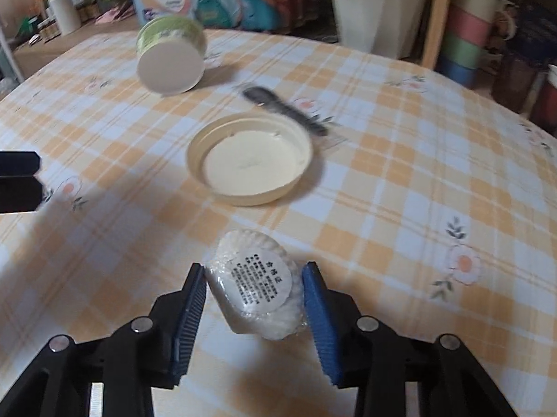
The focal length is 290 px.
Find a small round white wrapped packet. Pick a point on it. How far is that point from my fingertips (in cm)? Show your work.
Where the fingertips would meet: at (256, 280), depth ≈ 12.9 cm
Small round white wrapped packet: at (257, 286), depth ≈ 11.2 cm
Forward = object depth − fingertip depth = 11.2 − 12.9 = -1.7 cm
Right of the fingertips ≈ 0.0 cm
Down from the fingertips ≈ -0.2 cm
Straight-line distance = √(forward² + right² + down²) = √((-1.7)² + 0.0² + (-0.2)²) = 1.7 cm
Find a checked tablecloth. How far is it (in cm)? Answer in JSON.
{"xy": [416, 192], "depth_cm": 18.8}
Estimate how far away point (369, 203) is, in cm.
18.6
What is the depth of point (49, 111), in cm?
32.6
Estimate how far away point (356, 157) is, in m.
0.21
